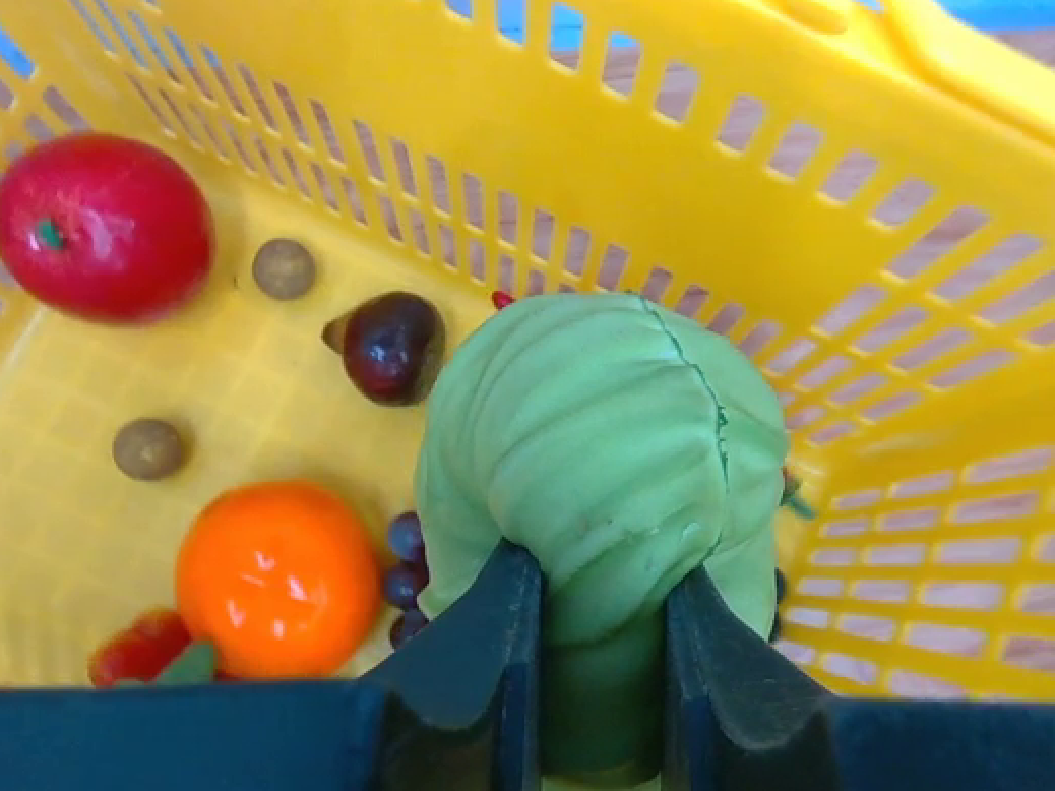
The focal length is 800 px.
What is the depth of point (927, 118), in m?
0.17
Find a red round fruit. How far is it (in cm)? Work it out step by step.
Position in the image: (100, 224)
Edges: (101, 135), (101, 320)
Size in pixels = 320 − 135 = 185 px
Actual size ≈ 7.4 cm
Depth = focal length × actual size / size in pixels = 800 × 7.4 / 185 = 32.0 cm
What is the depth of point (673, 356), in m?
0.13
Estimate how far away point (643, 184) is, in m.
0.25
